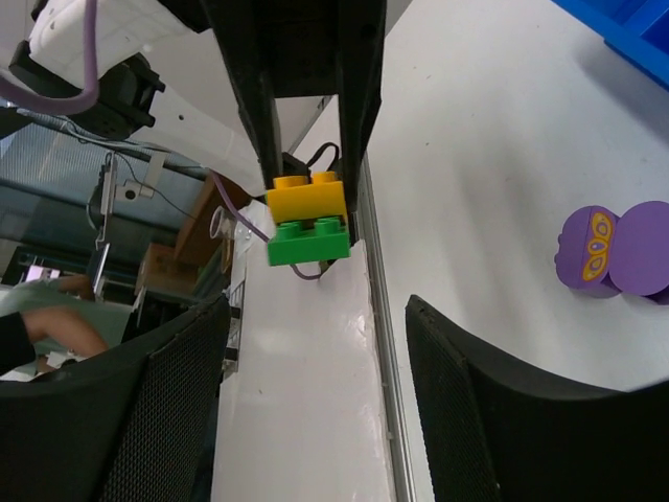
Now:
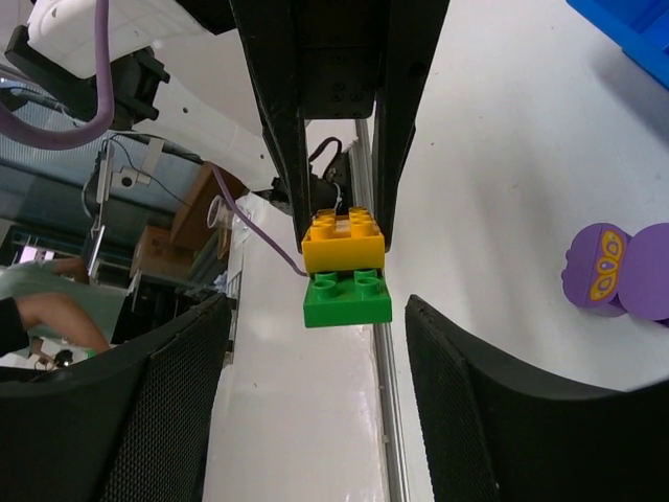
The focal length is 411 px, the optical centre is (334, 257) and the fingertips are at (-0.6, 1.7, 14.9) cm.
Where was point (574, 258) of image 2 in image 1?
[566, 242]
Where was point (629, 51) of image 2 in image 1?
[610, 40]
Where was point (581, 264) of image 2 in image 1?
[573, 246]
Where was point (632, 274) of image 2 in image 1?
[622, 253]
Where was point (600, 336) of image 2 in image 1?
[594, 317]
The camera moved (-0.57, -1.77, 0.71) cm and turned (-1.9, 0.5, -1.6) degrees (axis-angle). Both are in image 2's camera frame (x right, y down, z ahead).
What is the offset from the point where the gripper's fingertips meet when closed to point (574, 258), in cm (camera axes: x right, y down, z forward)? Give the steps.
In image 1: (566, 242)
Lens distortion: small
With the camera's turn undone = (566, 242) rotated by (1.9, -0.5, 1.6) degrees = (562, 235)
Shift in y = 235 − 258 = -23 px
Pixels from centre = 235 − 257 = -22 px
Depth = (focal length × move down − pixels from centre × move ahead) ÷ shift = (411 × (-1.77) − (-22) × 0.71) ÷ (-23) = (-727.47 − (-15.62)) ÷ (-23) = -711.85 ÷ (-23) = 30.9 cm
Right of the camera ≈ 18.2 cm
Down from the camera ≈ 0.1 cm
From the fingertips = (right, down, depth) − fingertips = (18.2, 0.1, 30.9) − (-0.6, 1.7, 14.9) = (18.8, -1.6, 16.0) cm
Would closing now pinch that exact spot? no
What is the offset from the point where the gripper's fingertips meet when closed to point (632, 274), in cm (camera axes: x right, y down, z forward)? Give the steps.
In image 1: (622, 253)
Lens distortion: small
With the camera's turn undone = (622, 253) rotated by (1.9, -0.5, 1.6) degrees = (617, 247)
Shift in y = 247 − 274 = -27 px
Pixels from centre = 247 − 257 = -10 px
Depth = (focal length × move down − pixels from centre × move ahead) ÷ shift = (411 × (-1.77) − (-10) × 0.71) ÷ (-27) = (-727.47 − (-7.1)) ÷ (-27) = -720.37 ÷ (-27) = 26.7 cm
Right of the camera ≈ 19.7 cm
Down from the camera ≈ 1.1 cm
From the fingertips = (right, down, depth) − fingertips = (19.7, 1.1, 26.7) − (-0.6, 1.7, 14.9) = (20.3, -0.6, 11.8) cm
Would closing now pinch that exact spot? no
